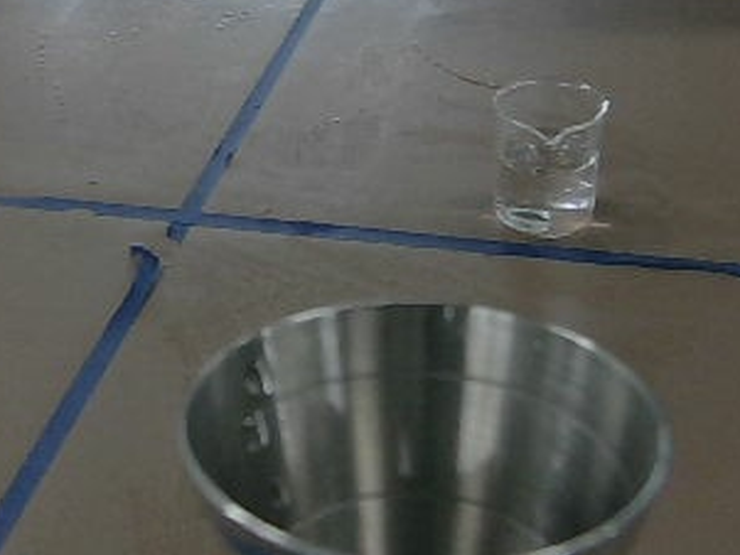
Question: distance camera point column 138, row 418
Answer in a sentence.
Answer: In camera coordinates, point column 138, row 418 has a depth of 437 millimeters.

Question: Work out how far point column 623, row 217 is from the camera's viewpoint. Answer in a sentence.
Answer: From the lens, point column 623, row 217 is about 537 millimeters away.

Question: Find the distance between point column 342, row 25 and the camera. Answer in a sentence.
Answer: The distance between the lens and point column 342, row 25 is 712 millimeters.

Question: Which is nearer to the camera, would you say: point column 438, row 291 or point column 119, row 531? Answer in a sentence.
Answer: Depth-wise, of point column 438, row 291 and point column 119, row 531, the nearer is point column 119, row 531.

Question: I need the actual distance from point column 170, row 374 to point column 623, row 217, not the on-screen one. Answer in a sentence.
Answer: The vector from point column 170, row 374 to point column 623, row 217 has a length of 223 millimeters.

